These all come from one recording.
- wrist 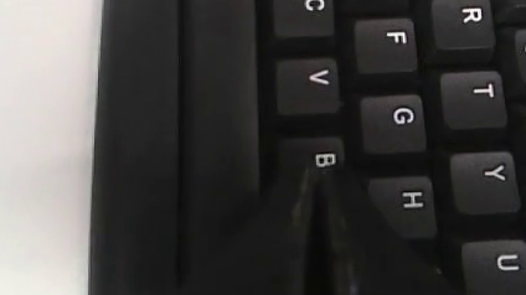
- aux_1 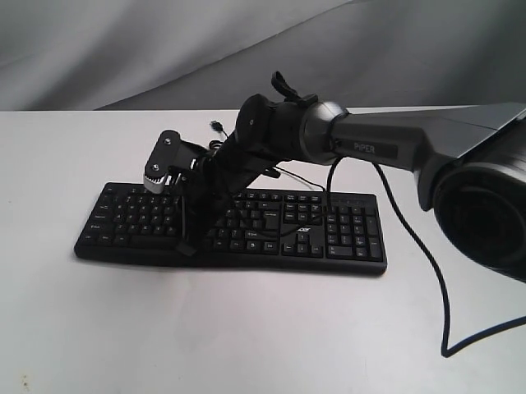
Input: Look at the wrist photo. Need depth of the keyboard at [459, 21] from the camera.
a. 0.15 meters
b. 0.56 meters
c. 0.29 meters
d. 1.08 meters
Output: a
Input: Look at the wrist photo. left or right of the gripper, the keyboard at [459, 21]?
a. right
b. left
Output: a
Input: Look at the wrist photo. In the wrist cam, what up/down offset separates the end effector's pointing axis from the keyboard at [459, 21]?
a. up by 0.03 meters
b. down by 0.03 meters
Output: a
